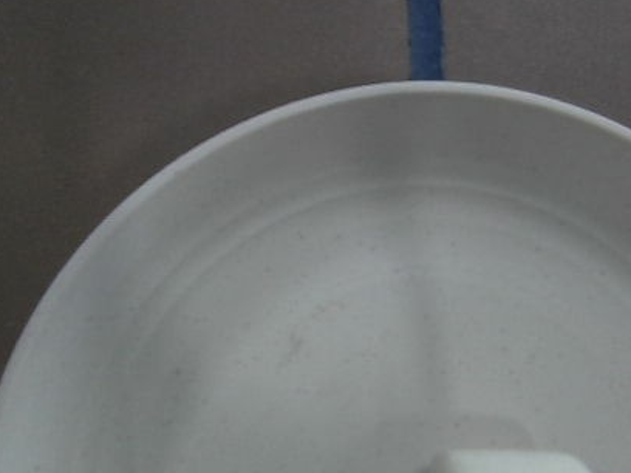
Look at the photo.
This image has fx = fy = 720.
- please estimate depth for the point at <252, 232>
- approximately 17.8 cm
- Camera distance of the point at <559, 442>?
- approximately 17.7 cm
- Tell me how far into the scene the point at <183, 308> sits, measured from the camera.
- approximately 17.5 cm
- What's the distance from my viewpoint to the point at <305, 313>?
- approximately 18.0 cm
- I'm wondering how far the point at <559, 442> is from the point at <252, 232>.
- approximately 9.3 cm
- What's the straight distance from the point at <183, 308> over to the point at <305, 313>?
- approximately 3.0 cm
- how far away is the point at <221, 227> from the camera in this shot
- approximately 17.4 cm
